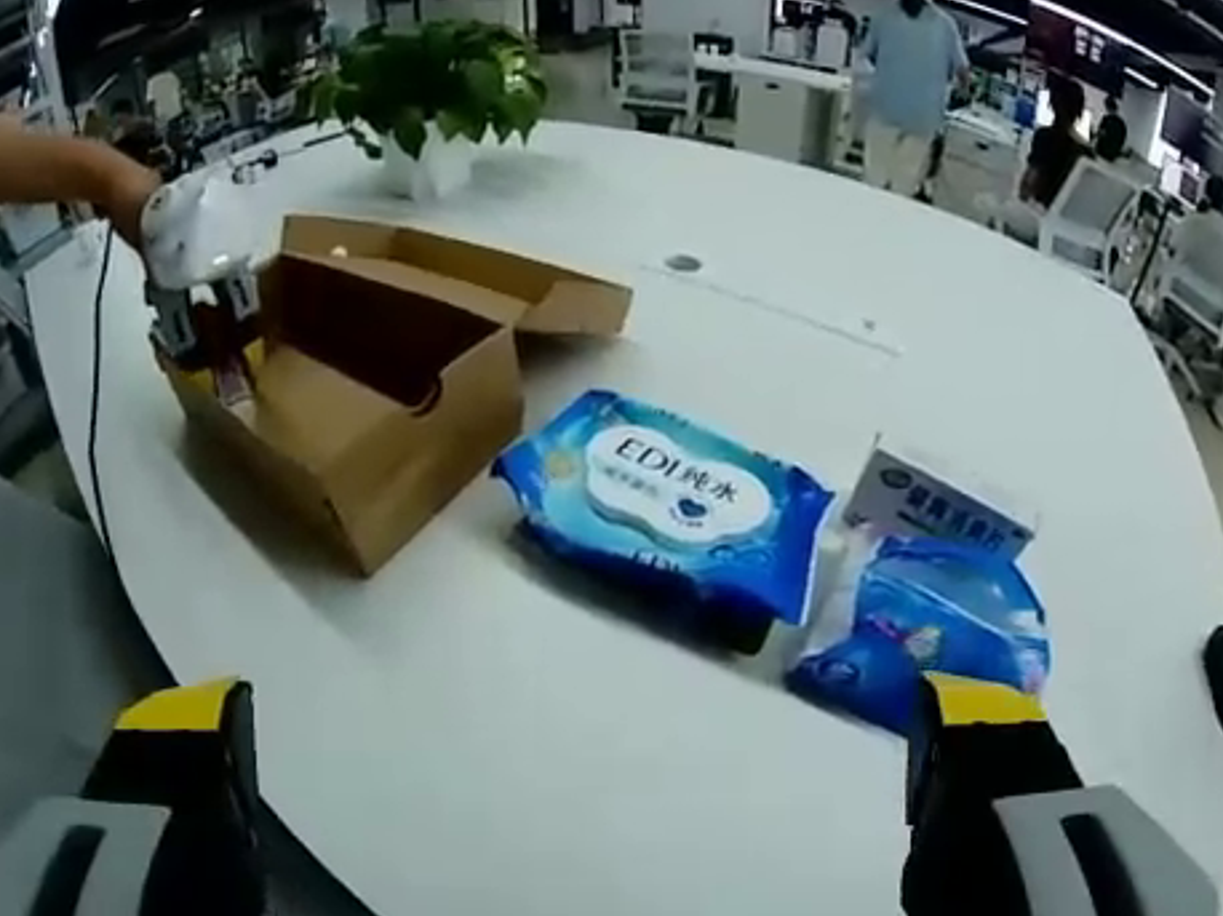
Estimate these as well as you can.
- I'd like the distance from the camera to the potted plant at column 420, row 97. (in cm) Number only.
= 65.1
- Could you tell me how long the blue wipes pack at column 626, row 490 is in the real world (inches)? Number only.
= 6.9
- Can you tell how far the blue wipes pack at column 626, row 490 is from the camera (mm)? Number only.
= 304
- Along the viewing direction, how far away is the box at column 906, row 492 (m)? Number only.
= 0.292
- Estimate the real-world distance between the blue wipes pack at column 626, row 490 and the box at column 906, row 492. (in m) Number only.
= 0.168
